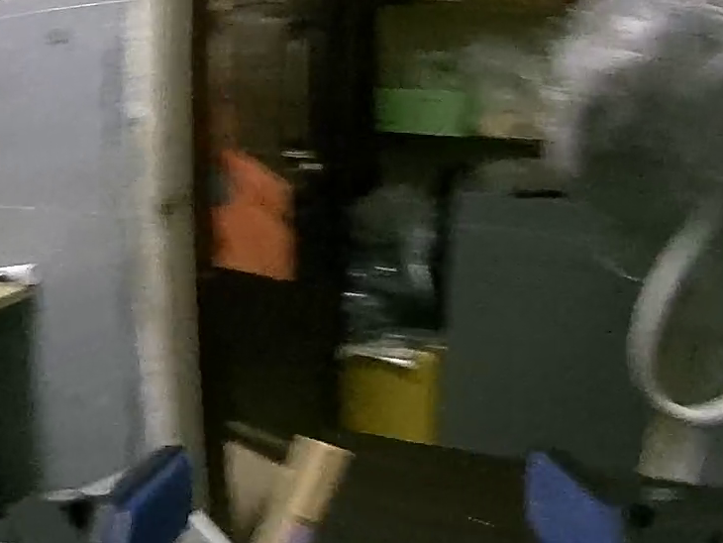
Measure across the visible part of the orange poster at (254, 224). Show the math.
Actual size ≈ 30.2 cm
Endpoints: (254, 156), (254, 274)
Apparent size = 274 - 156 = 118 px
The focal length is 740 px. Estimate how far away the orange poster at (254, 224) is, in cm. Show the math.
Distance from the camera = focal length · actual size / apparent size = 740 · 30.2 / 118 = 189.4 cm
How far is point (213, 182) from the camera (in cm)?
109.9
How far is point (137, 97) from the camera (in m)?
0.945
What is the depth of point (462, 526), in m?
0.545
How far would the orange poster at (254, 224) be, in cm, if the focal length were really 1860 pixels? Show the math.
Distance from the camera = focal length · actual size / apparent size = 1860 · 30.2 / 118 = 476.0 cm
